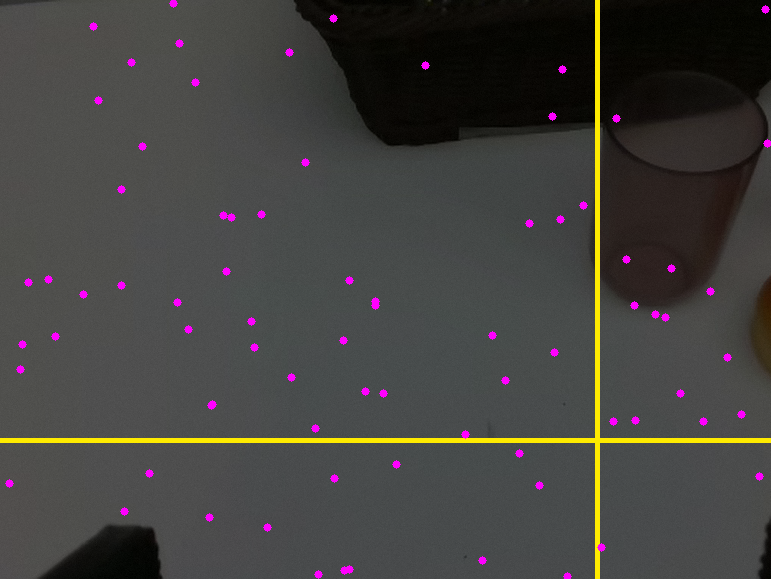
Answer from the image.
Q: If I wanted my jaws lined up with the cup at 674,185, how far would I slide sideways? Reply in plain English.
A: Estimate: 10.6cm to the right.
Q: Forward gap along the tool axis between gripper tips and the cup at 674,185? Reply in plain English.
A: It's 23.5cm.
